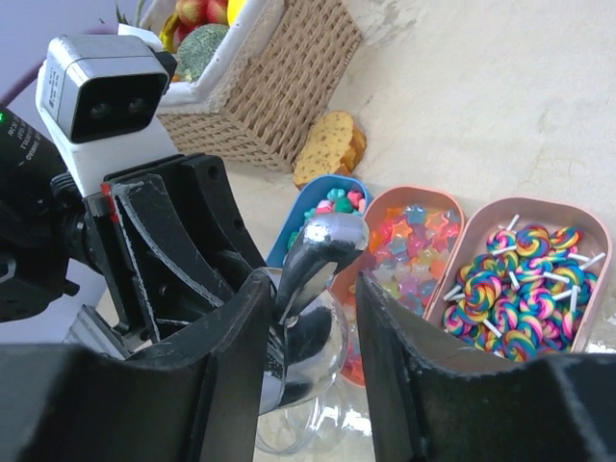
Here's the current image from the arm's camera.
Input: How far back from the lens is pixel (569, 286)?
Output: 266 millimetres or so.
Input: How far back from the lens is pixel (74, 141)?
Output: 170 millimetres or so.
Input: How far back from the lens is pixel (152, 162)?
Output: 200 millimetres or so.
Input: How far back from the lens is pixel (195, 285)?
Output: 178 millimetres or so.
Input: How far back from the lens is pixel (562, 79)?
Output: 362 millimetres or so.
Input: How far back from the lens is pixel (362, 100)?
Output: 517 millimetres or so.
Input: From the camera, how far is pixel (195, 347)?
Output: Somewhere near 77 millimetres.
